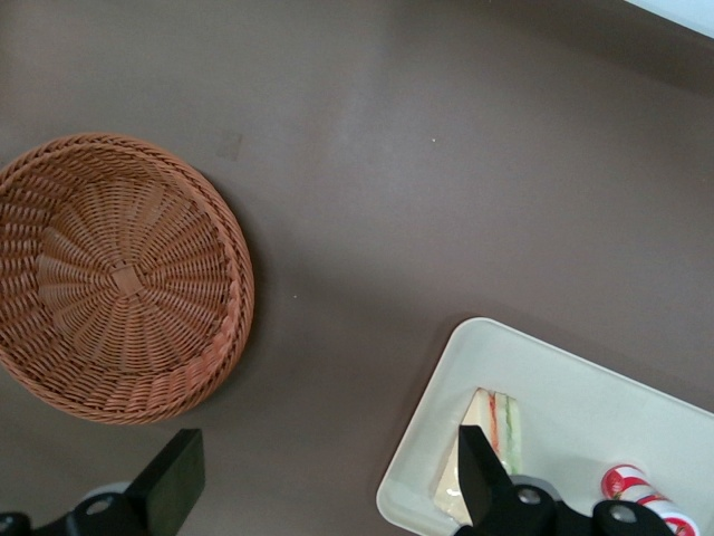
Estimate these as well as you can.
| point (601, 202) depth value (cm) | 46 |
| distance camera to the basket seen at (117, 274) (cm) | 48 |
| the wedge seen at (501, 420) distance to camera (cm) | 49 |
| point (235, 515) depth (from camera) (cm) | 52 |
